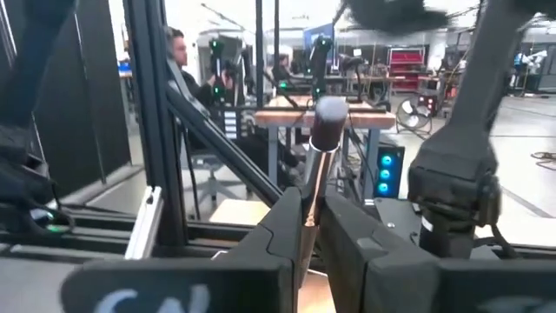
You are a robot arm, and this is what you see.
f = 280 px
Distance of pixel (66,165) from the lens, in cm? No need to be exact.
roughly 239 cm

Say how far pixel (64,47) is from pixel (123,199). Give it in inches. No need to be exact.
roughly 53 in

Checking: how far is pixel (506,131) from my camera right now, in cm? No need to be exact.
roughly 363 cm

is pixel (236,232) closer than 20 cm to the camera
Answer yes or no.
no

